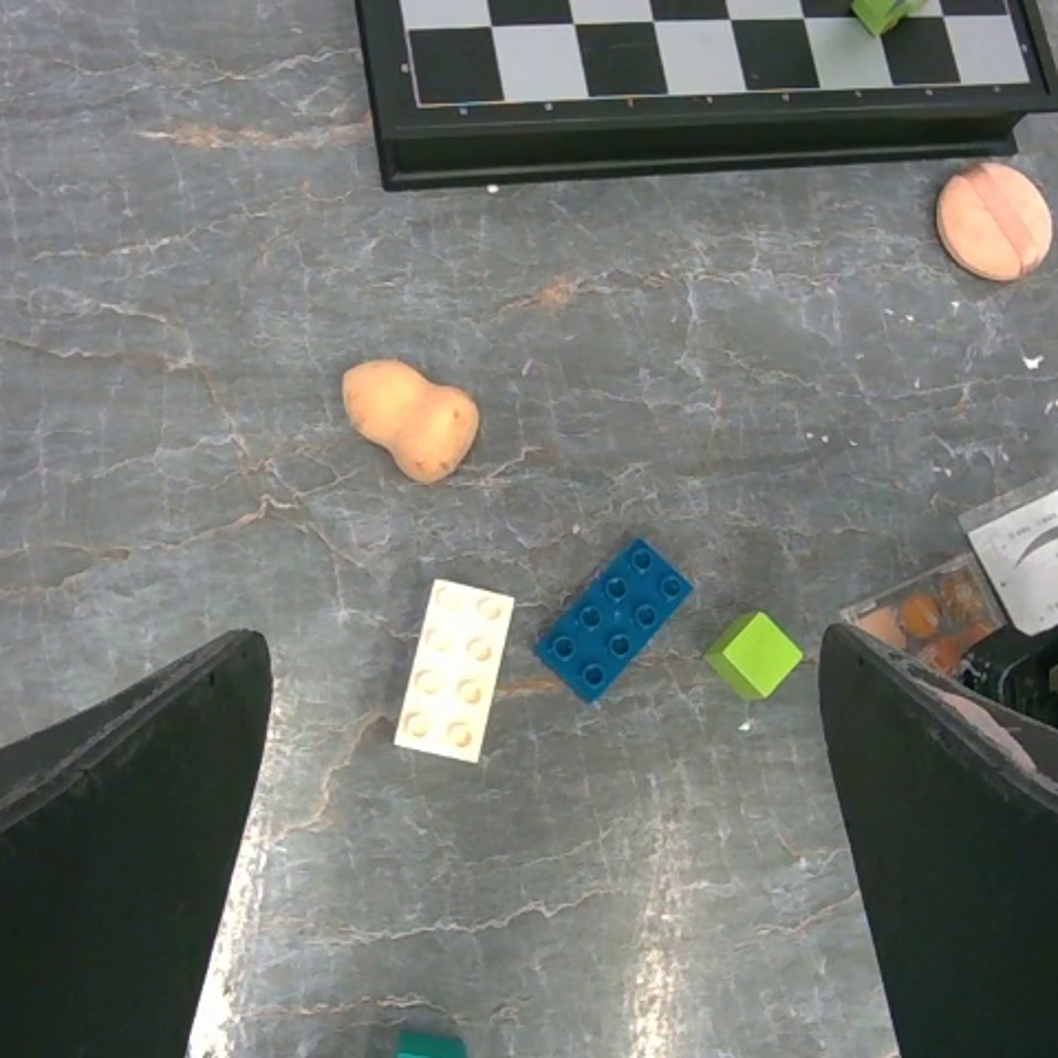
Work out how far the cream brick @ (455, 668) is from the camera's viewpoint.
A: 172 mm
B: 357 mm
B
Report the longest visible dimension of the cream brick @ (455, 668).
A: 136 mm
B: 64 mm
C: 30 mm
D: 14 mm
B
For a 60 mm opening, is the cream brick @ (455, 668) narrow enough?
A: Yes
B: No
A
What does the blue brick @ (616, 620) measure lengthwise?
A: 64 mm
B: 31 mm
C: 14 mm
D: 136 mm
A
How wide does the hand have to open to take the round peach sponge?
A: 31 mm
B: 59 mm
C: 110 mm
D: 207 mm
B
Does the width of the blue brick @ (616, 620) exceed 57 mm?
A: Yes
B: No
B
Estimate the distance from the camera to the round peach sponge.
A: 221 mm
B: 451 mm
B
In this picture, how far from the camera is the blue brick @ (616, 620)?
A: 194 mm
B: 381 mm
B
